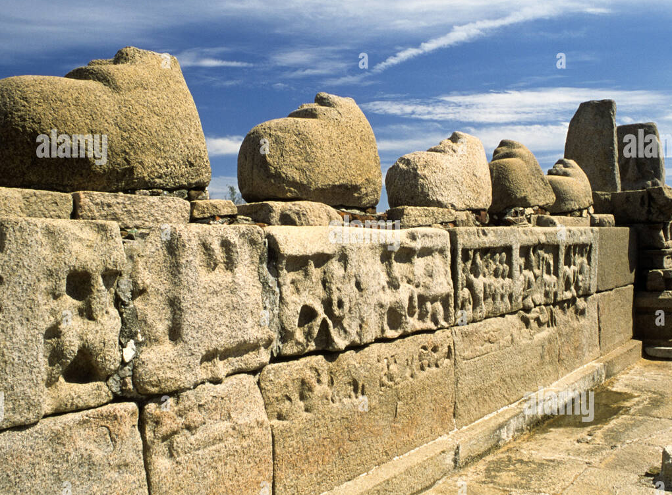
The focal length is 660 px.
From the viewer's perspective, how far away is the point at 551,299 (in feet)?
18.0

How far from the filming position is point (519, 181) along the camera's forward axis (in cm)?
564

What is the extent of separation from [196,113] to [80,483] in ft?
5.23

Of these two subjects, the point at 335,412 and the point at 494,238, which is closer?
the point at 335,412

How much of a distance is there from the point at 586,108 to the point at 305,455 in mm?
8048

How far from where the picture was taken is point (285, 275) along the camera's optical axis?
298 centimetres

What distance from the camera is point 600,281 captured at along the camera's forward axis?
6618 mm

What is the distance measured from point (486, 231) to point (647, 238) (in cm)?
419

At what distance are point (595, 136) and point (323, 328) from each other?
24.7 ft

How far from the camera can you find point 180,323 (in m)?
2.52

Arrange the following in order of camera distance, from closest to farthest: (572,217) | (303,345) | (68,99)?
(68,99) → (303,345) → (572,217)

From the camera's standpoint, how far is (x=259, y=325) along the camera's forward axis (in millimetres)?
2851

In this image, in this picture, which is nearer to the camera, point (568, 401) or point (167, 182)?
point (167, 182)

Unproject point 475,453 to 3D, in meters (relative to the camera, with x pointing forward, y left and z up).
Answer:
(4.07, -0.87, -1.29)

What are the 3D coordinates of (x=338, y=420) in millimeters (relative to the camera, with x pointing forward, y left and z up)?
(3201, -12, -842)

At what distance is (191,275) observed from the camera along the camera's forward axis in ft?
8.38

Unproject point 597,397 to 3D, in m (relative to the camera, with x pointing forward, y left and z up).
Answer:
(5.81, -2.35, -1.34)

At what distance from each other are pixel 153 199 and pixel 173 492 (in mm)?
1138

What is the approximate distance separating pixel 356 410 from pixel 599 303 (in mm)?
4158

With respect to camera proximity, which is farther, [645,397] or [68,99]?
[645,397]

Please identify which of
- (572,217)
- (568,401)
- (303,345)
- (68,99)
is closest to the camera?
(68,99)

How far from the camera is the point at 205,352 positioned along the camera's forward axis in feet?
8.53

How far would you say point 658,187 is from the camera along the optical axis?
7.72 m
